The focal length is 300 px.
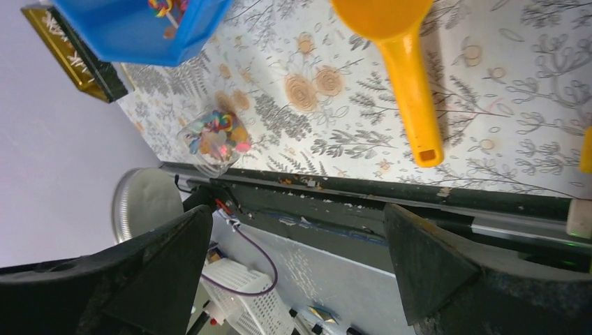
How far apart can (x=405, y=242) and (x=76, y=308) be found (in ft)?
0.342

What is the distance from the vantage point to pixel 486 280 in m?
0.067

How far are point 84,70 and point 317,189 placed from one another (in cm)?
55.4

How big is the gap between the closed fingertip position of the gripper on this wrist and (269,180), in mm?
369

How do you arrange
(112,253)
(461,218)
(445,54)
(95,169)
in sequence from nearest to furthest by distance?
(112,253) < (445,54) < (461,218) < (95,169)

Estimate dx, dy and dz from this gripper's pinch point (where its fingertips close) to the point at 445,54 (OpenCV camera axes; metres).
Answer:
(0.098, -0.096, 0.050)

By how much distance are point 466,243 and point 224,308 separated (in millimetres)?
1083

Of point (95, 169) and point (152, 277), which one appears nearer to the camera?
point (152, 277)

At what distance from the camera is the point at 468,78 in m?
0.200

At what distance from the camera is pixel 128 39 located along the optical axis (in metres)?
0.290

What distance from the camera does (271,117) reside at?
1.199 feet

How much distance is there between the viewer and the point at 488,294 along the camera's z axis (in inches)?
2.63

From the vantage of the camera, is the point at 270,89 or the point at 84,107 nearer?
the point at 270,89

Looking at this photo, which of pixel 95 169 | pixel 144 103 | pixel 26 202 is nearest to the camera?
pixel 144 103

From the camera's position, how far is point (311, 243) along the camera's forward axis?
51.2 cm

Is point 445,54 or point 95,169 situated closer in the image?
point 445,54

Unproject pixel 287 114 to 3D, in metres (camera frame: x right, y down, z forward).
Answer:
(-0.012, -0.064, 0.343)

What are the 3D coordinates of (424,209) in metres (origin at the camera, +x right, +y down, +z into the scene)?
(0.132, 0.040, 0.315)

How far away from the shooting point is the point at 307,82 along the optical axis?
293 millimetres

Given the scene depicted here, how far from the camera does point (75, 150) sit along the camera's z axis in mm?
755

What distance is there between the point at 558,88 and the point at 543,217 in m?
0.121

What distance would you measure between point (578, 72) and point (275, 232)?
1.627ft

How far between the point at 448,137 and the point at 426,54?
2.70 inches

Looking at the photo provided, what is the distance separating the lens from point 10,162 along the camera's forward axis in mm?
676

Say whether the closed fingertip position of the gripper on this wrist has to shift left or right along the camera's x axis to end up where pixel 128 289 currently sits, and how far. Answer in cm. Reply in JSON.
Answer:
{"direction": "left", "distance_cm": 4.3}

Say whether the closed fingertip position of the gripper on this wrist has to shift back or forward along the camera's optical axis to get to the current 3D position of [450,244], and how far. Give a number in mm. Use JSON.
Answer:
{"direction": "back", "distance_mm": 60}

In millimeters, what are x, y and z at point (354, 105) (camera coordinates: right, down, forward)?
(50, -60, 274)
